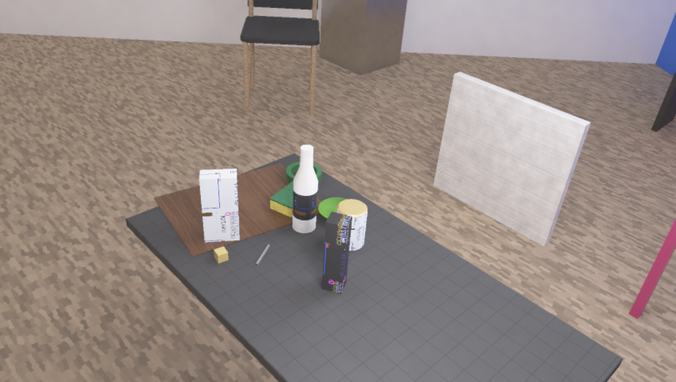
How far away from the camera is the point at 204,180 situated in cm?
126.3

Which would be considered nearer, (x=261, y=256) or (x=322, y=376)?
(x=322, y=376)

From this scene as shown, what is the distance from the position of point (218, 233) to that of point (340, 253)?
1.119 feet

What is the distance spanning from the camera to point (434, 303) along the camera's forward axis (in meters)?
1.240

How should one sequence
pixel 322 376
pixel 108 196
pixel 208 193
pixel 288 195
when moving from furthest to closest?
pixel 108 196 → pixel 288 195 → pixel 208 193 → pixel 322 376

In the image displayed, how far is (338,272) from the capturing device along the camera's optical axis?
3.981ft

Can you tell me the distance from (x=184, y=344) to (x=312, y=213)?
2.581 feet

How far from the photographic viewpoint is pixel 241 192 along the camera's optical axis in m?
1.551

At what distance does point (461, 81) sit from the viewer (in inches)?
95.78

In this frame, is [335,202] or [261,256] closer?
[261,256]

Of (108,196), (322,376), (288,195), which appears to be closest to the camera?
(322,376)

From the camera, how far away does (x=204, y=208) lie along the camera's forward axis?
51.43 inches

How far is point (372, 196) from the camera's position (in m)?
2.657

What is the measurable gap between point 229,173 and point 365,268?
389 millimetres

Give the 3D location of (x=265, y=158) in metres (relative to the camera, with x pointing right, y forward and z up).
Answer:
(-0.377, 2.889, 0.167)

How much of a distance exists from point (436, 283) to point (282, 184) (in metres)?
0.544

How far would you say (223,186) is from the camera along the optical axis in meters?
1.282

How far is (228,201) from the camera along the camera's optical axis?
1307mm

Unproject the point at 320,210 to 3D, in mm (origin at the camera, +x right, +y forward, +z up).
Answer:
(-47, 1469, -51)

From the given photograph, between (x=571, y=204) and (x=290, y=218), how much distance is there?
177.4 centimetres

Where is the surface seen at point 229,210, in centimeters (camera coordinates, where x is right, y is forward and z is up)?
(-25.7, 132.1, -4.6)

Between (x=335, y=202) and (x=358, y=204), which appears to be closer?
(x=358, y=204)

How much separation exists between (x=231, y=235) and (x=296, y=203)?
0.574ft
